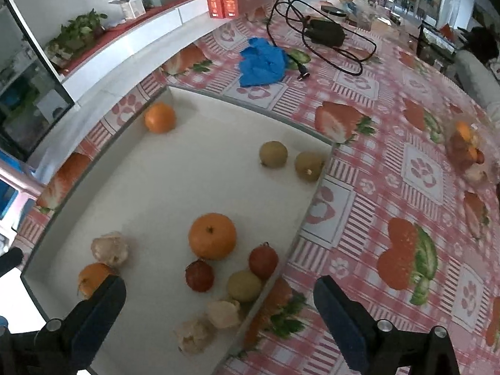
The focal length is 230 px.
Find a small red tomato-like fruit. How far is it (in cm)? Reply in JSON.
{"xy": [198, 272], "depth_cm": 16.9}
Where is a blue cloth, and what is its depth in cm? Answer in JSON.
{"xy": [262, 66], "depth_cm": 28.3}
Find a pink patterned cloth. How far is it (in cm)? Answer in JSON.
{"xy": [391, 169], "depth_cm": 20.6}
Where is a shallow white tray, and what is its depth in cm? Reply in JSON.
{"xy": [149, 184], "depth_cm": 22.9}
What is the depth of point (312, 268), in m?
0.180
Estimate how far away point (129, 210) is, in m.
0.220
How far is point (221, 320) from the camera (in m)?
0.151
